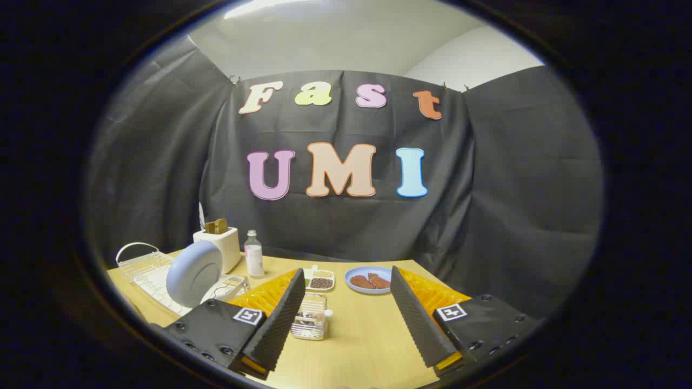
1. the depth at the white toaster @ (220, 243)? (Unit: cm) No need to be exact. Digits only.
47
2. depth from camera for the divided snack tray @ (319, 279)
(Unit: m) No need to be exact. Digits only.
0.55
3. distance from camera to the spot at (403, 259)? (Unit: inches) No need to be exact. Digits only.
34
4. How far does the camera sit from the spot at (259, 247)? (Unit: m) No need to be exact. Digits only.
0.53
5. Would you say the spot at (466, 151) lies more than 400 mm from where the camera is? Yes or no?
yes
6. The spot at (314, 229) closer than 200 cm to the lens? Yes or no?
yes
